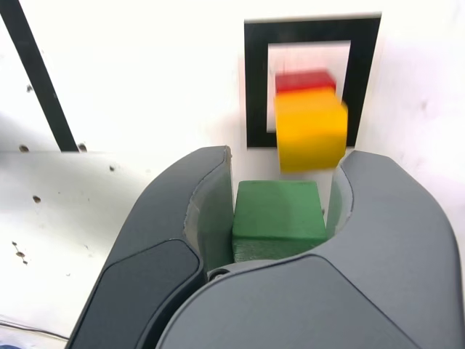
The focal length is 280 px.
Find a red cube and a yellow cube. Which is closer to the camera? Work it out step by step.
Red cube: pixel (304, 80), depth ≈ 20.1 cm
Yellow cube: pixel (311, 134), depth ≈ 16.3 cm
Compare the depths: 16.3 < 20.1
Closer to the camera: yellow cube
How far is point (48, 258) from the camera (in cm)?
38.5
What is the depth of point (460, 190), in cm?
27.0
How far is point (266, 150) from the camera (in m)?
0.265
